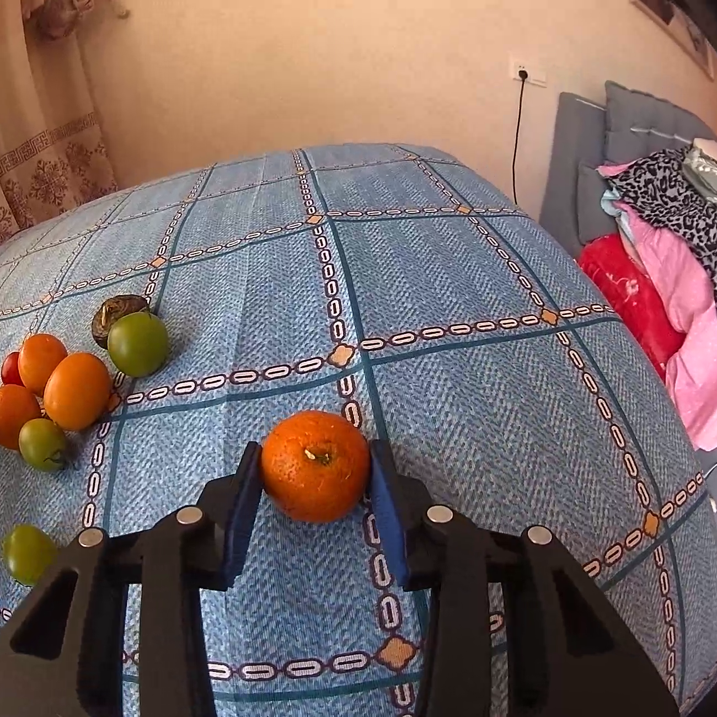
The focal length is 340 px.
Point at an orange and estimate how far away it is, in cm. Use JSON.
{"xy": [314, 466], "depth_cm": 10.2}
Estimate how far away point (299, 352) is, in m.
0.169
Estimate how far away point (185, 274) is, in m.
0.230
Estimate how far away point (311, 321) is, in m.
0.181
